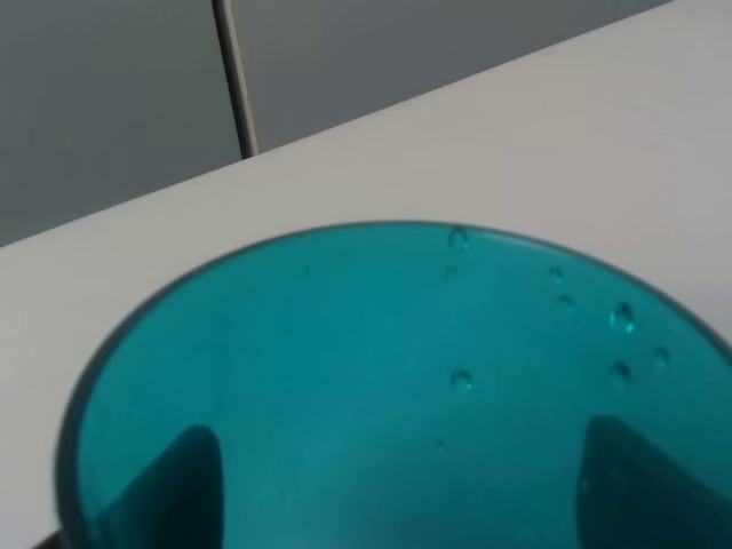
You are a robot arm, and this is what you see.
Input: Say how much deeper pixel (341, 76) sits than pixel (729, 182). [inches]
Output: Approx. 6.6 inches
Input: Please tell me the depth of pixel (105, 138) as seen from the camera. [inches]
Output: Approx. 14.1 inches
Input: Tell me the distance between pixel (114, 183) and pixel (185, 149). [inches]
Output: Approx. 1.7 inches
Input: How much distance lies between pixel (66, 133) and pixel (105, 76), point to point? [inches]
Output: Approx. 1.3 inches
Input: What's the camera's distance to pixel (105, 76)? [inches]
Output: Approx. 13.4 inches
